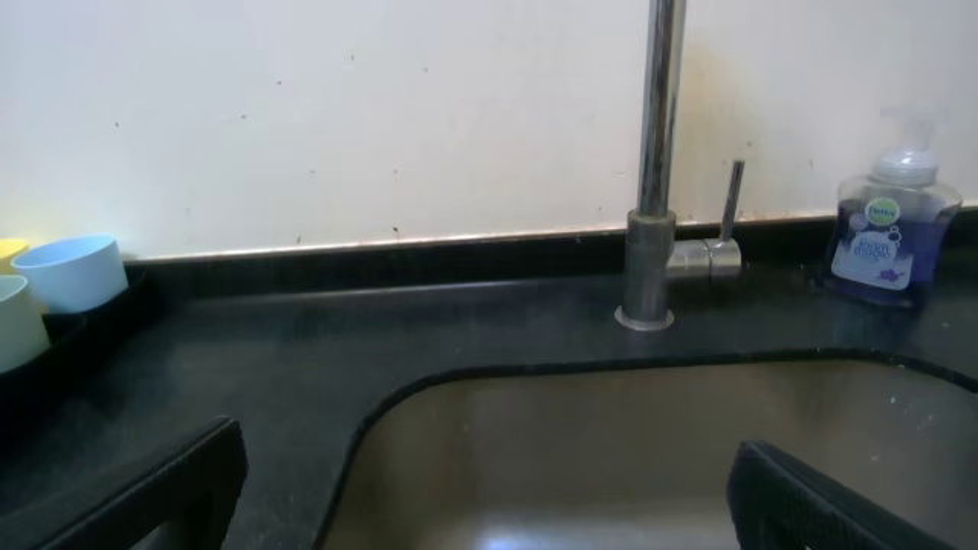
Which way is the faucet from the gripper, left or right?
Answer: Right
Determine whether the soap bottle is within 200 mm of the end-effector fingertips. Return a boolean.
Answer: False
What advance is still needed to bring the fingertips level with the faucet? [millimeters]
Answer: 278 mm
